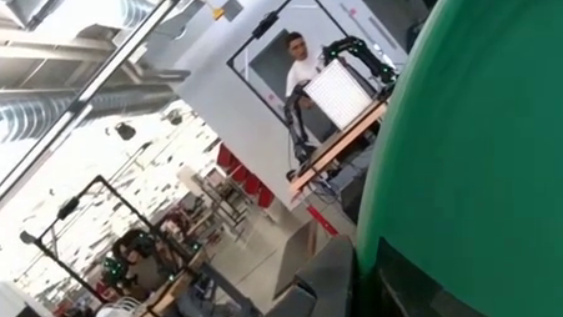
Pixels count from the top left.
depth of the person @ 298,58
1) 5.7 meters
2) 3.3 meters
2
How far apart, point to point, are the person @ 298,58 and the point at 246,49?
1) 0.3 meters
2) 0.2 meters
3) 0.5 meters
3
Check whether the distance from the camera to the point at 306,51 is below 2.2 meters.
1) No
2) Yes
1
Relative to the camera, is the point at 166,164 farther off than the point at 311,49?
1) No
2) Yes
2
Distance from camera: which is greater, the point at 217,293 or the point at 229,137?
1) the point at 217,293
2) the point at 229,137
2
Give the depth of the point at 246,49 relative to the camera.
1) 6.0 meters
2) 10.4 meters
3) 3.4 meters
3
What distance separates the point at 306,164 from the camera?
1) 3.0 meters
2) 1.6 meters
1
How far is the point at 166,164 to the point at 229,137?
1) 2.7 meters
2) 4.8 meters
3) 1.5 meters
4) 0.8 meters
4
